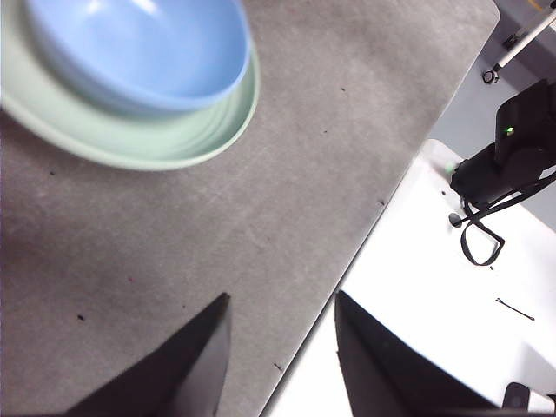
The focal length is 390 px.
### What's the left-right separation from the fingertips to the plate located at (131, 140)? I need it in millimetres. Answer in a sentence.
The arm's lateral step to align the jaws with the plate located at (131, 140) is 126 millimetres left.

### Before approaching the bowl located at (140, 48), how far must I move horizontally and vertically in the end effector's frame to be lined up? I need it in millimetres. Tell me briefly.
Move the gripper 123 millimetres left and 81 millimetres up.

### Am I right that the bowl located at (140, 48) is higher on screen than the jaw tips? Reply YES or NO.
YES.

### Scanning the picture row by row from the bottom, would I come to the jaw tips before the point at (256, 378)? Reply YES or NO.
NO.

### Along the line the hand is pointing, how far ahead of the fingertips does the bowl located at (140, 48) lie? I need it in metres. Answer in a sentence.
Ignoring sideways offset, the bowl located at (140, 48) is ahead of the fingertips along the gripper's pointing direction by 0.258 metres.

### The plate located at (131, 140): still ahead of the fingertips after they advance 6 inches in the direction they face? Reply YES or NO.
YES

